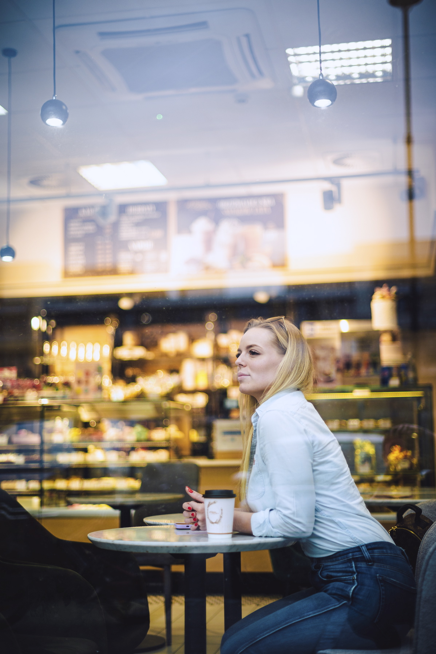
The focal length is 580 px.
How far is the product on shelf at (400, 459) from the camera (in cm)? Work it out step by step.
Opposite edges: (386, 460), (417, 460)
Real size ≈ 20.5 cm
Size in the image = 417 - 386 = 31 px
Depth = focal length * real size / size in the image = 580 * 20.5 / 31 = 383.5 cm
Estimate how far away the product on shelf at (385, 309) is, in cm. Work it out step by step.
Opposite edges: (384, 283), (386, 330)
Real size ≈ 37.1 cm
Size in the image = sqrt((386 - 384)^2 + (330 - 283)^2) = 47 px
Depth = focal length * real size / size in the image = 580 * 37.1 / 47 = 457.8 cm
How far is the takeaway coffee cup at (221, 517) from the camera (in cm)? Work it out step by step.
Opposite edges: (219, 490), (219, 537)
Real size ≈ 12.8 cm
Size in the image = 537 - 490 = 47 px
Depth = focal length * real size / size in the image = 580 * 12.8 / 47 = 158.0 cm
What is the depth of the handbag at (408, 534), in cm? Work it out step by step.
Opposite edges: (431, 520), (412, 572)
Real size ≈ 18.7 cm
Size in the image = sqrt((431 - 412)^2 + (572 - 520)^2) = 55 px
Depth = focal length * real size / size in the image = 580 * 18.7 / 55 = 197.2 cm
